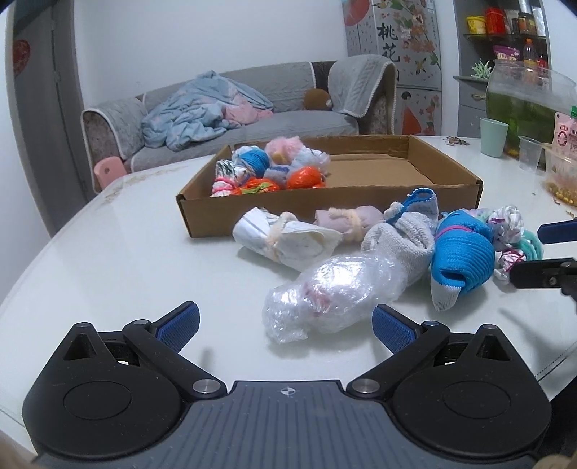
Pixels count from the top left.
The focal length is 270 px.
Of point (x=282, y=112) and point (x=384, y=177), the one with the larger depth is point (x=282, y=112).
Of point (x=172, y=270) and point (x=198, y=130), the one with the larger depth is point (x=198, y=130).
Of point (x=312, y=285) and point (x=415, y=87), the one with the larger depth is point (x=415, y=87).
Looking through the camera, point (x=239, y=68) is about one hundred fifty-three centimetres away.
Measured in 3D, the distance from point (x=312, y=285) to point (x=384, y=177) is twenty-eight centimetres.
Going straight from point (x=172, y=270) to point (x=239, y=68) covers one hundred seventy-nine centimetres.
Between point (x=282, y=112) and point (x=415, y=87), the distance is eighty-seven centimetres.
